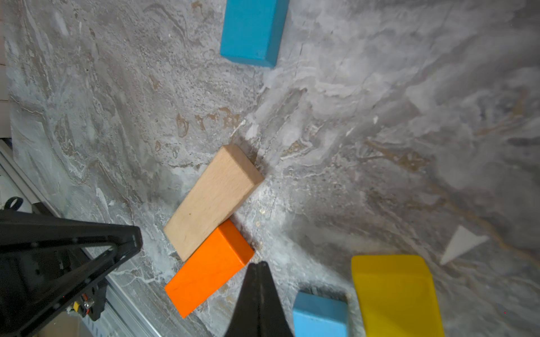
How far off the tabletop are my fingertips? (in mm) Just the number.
28
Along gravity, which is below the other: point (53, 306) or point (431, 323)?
point (431, 323)
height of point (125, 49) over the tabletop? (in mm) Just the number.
0
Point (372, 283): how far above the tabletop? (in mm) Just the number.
15
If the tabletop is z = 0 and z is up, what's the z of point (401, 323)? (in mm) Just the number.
16
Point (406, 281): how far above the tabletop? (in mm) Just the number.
15
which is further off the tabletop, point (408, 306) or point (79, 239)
point (79, 239)
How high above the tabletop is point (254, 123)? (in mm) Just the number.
0
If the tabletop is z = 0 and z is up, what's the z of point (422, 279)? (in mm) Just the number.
15
